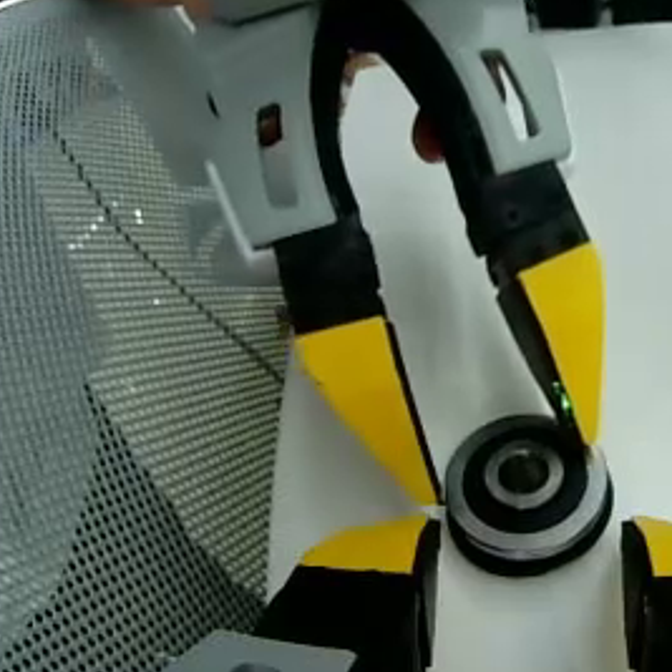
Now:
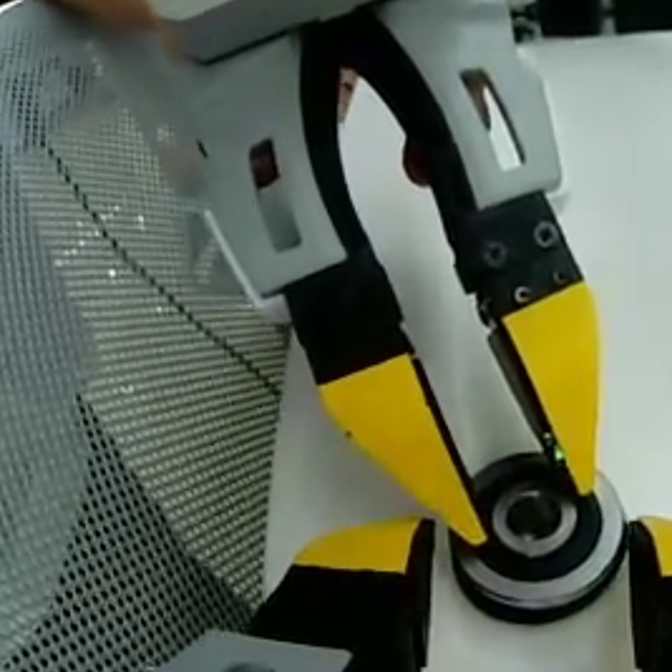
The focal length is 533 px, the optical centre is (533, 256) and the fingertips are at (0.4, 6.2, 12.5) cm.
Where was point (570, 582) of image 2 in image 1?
[556, 534]
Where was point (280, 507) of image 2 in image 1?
[284, 494]
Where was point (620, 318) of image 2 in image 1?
[612, 293]
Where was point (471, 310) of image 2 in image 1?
[481, 273]
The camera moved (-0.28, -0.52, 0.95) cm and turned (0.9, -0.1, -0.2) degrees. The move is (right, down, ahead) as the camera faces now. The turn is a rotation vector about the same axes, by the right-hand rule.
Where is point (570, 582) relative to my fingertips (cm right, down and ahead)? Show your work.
Same point in image 1: (556, 534)
Lens distortion: too large to triangulate
Depth ≈ 10.1 cm
Right of the camera ≈ 0.8 cm
Down from the camera ≈ 7.1 cm
Offset = (right, down, depth) - fingertips = (0.8, 7.1, 10.1) - (0.4, 6.2, 12.5) = (0.4, 0.9, -2.4) cm
Between the fingers? yes
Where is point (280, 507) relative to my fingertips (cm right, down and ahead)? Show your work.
Same point in image 1: (284, 494)
Lens distortion: too large to triangulate
Depth ≈ 13.7 cm
Right of the camera ≈ -7.7 cm
Down from the camera ≈ 7.6 cm
Offset = (right, down, depth) - fingertips = (-7.7, 7.6, 13.7) - (0.4, 6.2, 12.5) = (-8.1, 1.4, 1.2) cm
Between the fingers? no
